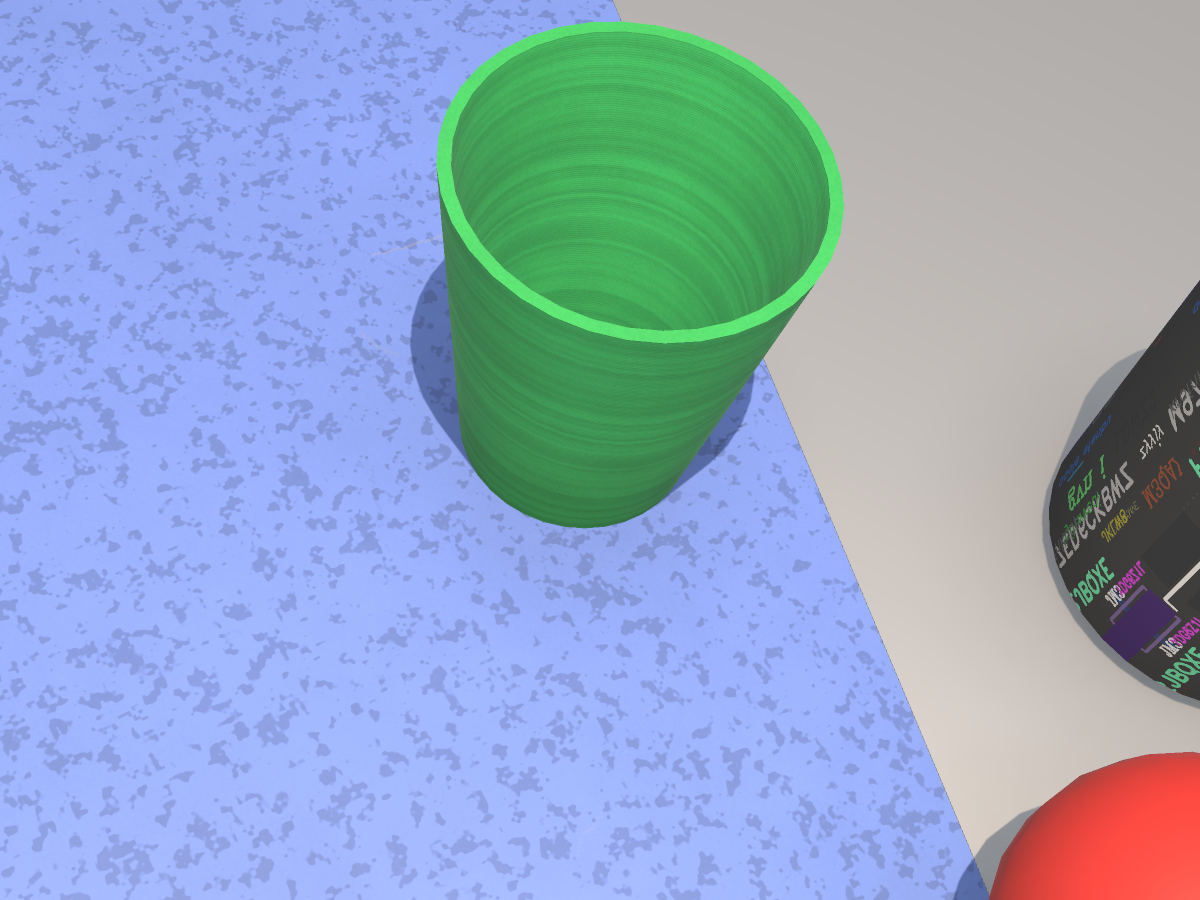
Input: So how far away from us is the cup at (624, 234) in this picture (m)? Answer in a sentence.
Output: The scene depth at the cup at (624, 234) is 0.418 meters.
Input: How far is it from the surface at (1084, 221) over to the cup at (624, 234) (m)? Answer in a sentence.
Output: A straight line from the surface at (1084, 221) to the cup at (624, 234) would be 0.161 meters long.
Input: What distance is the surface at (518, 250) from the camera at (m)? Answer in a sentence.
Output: Looking through the camera, the surface at (518, 250) is about 0.413 meters away.
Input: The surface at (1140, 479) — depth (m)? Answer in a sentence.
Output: From the viewpoint of this photo, the surface at (1140, 479) is 0.387 meters away.
